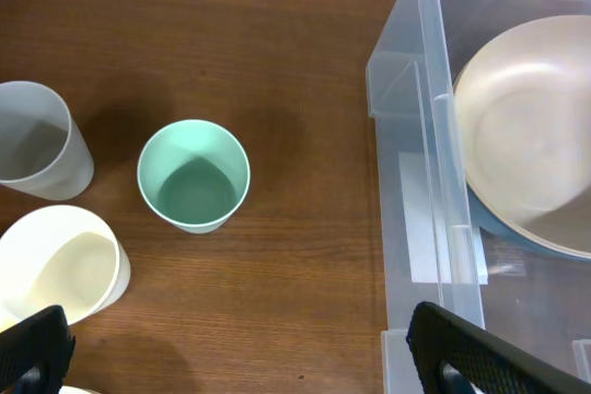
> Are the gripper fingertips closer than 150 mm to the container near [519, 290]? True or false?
false
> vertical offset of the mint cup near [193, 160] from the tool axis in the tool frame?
down 34 mm
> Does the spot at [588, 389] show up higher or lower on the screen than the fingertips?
lower
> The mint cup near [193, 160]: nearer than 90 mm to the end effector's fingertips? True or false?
false
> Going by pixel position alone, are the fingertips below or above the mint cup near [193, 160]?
below
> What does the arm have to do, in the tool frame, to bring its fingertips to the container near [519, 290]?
right 250 mm, then down 143 mm, then forward 180 mm
